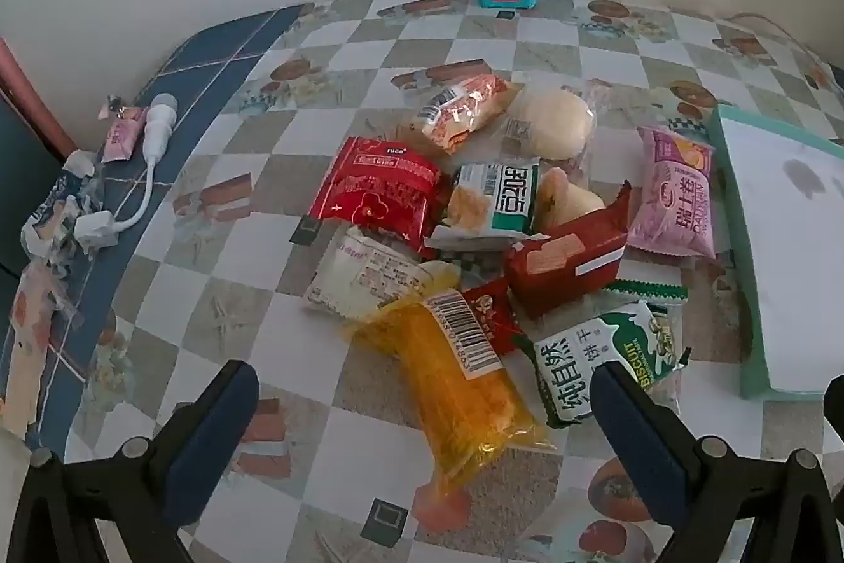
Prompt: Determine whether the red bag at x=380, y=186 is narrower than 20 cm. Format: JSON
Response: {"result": true}

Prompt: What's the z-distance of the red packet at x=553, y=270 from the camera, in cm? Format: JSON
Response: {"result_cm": 18.7}

